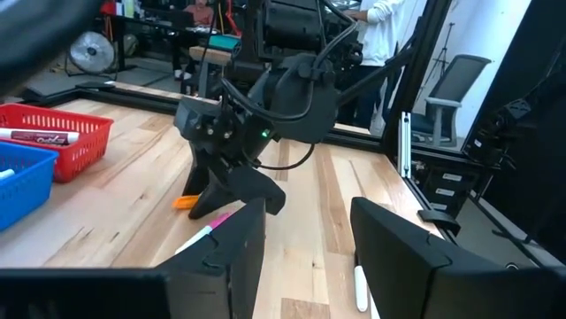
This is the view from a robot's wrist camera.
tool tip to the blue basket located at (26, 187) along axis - 16.5 centimeters
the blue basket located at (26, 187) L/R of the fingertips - left
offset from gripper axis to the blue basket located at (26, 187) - left by 27.4 centimeters, then down by 6.7 centimeters
